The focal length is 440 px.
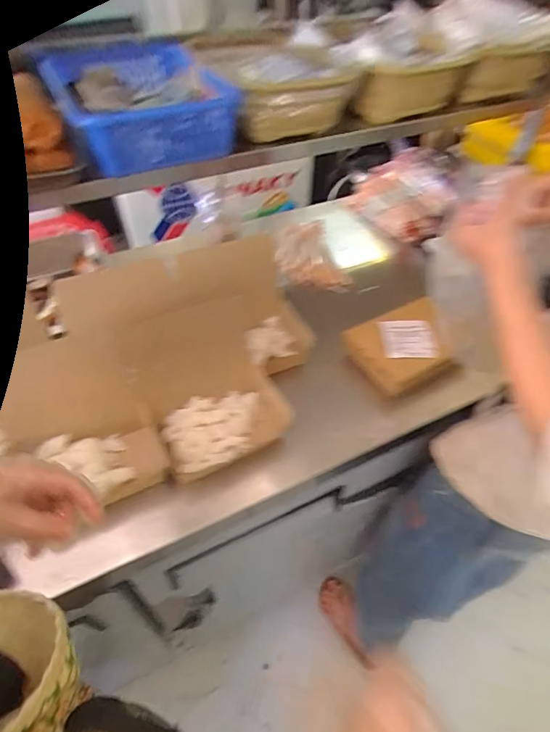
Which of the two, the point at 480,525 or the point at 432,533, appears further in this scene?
the point at 432,533

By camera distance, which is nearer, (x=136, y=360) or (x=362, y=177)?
(x=136, y=360)

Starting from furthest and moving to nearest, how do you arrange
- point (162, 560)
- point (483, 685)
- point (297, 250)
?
point (483, 685) > point (297, 250) > point (162, 560)

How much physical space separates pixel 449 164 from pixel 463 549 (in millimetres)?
830

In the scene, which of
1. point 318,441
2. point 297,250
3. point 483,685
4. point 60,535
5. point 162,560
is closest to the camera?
point 60,535

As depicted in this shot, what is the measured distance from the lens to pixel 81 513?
1.276ft

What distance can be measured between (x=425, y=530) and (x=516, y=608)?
2.510 ft

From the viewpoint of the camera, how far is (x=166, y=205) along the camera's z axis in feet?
5.42

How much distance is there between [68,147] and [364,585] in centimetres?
93.7

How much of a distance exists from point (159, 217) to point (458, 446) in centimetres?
149.8

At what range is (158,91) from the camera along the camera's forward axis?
66.1cm

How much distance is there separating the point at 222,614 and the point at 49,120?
1.07 meters

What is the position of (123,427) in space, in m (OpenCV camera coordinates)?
(-0.224, 0.091, 0.646)

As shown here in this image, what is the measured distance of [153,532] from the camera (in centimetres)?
57.6

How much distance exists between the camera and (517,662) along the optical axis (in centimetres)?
116.3

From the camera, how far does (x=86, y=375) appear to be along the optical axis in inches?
24.67

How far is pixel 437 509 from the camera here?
67.6cm

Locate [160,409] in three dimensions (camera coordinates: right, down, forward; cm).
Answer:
(-17.3, 6.6, 65.8)

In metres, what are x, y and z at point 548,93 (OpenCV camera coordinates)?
(0.501, -0.499, 0.797)

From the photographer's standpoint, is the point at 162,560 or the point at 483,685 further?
the point at 483,685

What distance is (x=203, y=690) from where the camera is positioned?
1.02 metres

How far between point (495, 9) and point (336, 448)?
0.87m

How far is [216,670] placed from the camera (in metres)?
1.07
